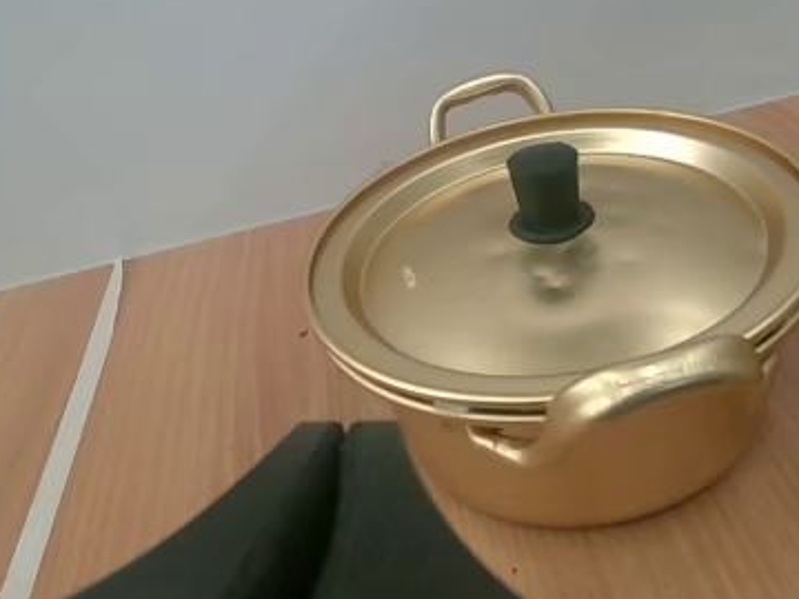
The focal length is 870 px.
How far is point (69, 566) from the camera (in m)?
0.310
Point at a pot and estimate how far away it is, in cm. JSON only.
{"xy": [569, 293], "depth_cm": 25.8}
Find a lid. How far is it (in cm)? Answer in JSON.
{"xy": [473, 282], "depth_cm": 27.4}
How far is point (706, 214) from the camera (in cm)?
28.5
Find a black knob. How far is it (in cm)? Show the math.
Location: (553, 216)
Edges: (547, 142), (554, 242)
Apparent size = √((554 - 547)² + (242 - 142)²) = 100 px
Real size ≈ 3.2 cm
Distance = focal length × real size / apparent size = 870 × 3.2 / 100 = 27.8 cm
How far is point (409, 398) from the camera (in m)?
0.241
